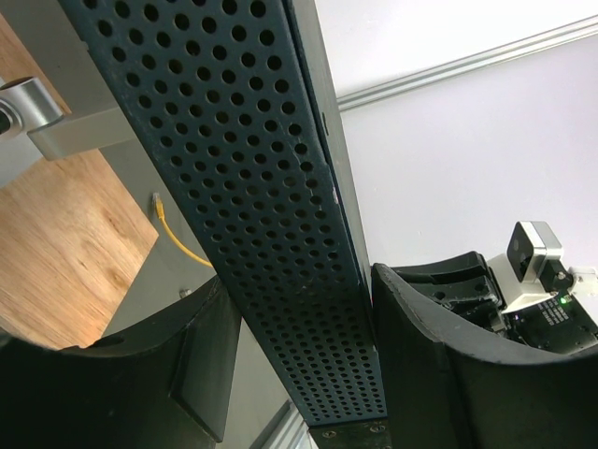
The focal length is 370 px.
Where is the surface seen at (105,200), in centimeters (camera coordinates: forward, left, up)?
(43.6, 23.9, 2.9)

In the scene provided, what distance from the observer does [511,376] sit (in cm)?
4.7

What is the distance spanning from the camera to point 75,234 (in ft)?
1.254

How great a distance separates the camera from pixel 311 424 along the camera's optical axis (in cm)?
17.4

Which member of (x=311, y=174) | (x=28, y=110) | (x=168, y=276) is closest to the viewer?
(x=311, y=174)

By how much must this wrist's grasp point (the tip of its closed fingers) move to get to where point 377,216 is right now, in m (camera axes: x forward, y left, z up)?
(0.775, -0.187, 0.041)

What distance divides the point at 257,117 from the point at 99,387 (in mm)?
58

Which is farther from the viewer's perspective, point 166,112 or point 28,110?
point 28,110

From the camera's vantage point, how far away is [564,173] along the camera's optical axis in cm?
83.6

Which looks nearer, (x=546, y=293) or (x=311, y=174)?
(x=311, y=174)

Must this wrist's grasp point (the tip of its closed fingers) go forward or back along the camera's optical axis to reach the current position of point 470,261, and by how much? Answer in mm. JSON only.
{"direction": "forward", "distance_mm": 185}

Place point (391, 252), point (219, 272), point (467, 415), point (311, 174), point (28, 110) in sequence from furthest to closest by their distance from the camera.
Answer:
point (391, 252)
point (28, 110)
point (219, 272)
point (311, 174)
point (467, 415)

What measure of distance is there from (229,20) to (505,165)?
0.944 meters

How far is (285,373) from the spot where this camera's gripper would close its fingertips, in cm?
4.2

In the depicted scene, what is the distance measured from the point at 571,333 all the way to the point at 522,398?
352 millimetres

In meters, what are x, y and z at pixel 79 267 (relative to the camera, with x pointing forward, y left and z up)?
(0.378, 0.234, -0.045)

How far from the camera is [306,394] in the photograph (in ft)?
0.514

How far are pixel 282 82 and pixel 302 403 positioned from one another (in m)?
0.139

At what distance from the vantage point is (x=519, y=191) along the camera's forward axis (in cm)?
85.3

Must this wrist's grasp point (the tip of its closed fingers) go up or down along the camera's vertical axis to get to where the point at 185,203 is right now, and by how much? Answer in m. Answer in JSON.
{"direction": "up", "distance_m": 0.025}

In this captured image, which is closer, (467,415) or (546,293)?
(467,415)

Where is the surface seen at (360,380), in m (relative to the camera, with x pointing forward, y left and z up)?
(0.147, -0.023, -0.063)

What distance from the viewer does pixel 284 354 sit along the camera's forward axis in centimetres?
14.0

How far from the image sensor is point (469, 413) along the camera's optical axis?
0.197 ft

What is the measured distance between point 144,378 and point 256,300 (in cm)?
6.0

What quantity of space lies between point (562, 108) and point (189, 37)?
1028 millimetres

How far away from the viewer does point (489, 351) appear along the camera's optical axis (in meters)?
0.063
